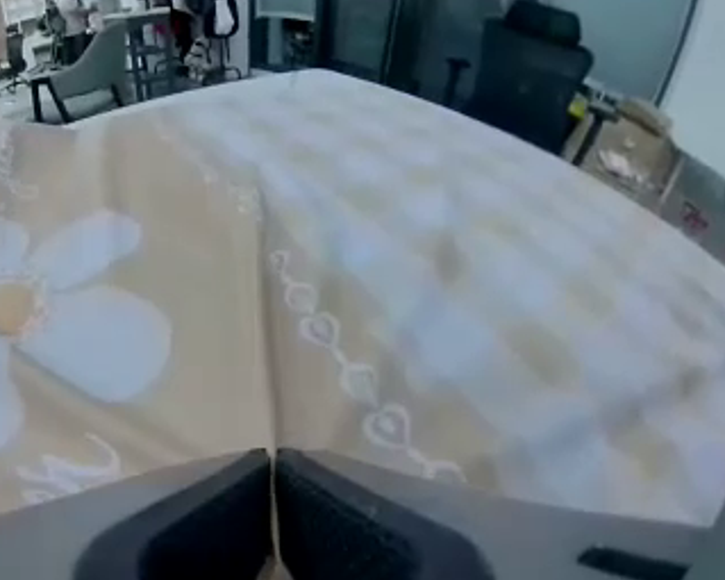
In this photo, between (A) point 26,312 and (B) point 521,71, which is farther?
(B) point 521,71

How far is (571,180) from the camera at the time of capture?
0.38 m

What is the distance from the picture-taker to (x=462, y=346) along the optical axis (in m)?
0.19

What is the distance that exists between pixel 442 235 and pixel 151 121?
0.31 m

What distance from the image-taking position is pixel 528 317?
0.21 metres

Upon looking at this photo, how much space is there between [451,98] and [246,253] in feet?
4.93

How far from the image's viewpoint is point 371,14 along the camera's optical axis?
2478 millimetres

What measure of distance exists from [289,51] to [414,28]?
1.57 meters

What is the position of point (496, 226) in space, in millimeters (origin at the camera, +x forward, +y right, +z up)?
(275, 107, 50)

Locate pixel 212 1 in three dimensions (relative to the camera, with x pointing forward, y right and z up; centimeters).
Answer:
(235.2, -119.3, 265.6)

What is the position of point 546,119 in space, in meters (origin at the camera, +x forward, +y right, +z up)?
(1.536, 0.910, 0.792)

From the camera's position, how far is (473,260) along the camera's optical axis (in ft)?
0.79

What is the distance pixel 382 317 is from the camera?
19.1 centimetres

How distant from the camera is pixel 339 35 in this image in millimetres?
2732

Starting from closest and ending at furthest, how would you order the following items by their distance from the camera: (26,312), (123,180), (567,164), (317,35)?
(26,312) < (123,180) < (567,164) < (317,35)

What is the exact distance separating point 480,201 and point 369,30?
3114 millimetres

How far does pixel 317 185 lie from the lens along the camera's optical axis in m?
0.26

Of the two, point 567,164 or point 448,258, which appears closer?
point 448,258

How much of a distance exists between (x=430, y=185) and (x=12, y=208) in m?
0.34

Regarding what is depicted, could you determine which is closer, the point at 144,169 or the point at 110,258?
the point at 110,258

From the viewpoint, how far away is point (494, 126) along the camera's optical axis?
1659 millimetres

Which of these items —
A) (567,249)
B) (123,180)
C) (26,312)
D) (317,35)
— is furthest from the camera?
(317,35)

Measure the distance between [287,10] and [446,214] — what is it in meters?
3.84
